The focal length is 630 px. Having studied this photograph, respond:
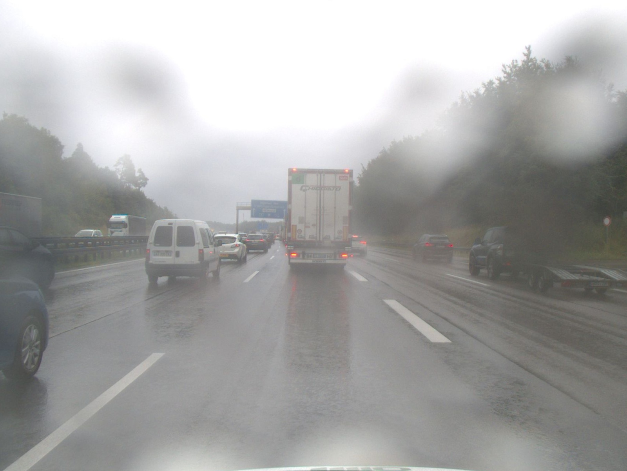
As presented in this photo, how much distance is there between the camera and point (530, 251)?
20.9 meters

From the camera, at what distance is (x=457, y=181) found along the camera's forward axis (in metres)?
77.0

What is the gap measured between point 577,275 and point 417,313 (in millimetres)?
5826

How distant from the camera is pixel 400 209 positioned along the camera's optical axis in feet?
82.0

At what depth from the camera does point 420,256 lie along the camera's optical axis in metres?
36.8

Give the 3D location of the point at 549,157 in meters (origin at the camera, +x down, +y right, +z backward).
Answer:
(-5.38, 17.22, -45.84)

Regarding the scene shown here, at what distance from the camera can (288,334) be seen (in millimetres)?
25086

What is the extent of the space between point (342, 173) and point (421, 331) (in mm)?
15630

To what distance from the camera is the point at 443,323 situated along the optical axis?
10922 millimetres

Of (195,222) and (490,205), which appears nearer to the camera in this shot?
(195,222)

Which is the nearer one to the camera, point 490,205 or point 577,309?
point 577,309

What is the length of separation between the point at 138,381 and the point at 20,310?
1350mm

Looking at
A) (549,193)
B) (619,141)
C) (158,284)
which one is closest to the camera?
(158,284)

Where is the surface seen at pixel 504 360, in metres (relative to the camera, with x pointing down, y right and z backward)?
(1.46, 2.36, -7.75)

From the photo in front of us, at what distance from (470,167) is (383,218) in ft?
149

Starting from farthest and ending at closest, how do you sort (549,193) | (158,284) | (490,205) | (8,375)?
(490,205), (549,193), (158,284), (8,375)

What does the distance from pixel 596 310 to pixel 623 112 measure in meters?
57.1

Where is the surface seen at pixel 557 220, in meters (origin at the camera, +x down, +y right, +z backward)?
(-1.12, 18.81, -48.34)

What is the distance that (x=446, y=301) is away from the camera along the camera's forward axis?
48.1 ft

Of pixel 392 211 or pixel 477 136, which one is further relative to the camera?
pixel 477 136

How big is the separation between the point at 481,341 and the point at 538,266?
10.5 m

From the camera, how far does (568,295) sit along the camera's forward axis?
1574 centimetres

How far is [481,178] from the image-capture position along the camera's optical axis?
67.9 meters
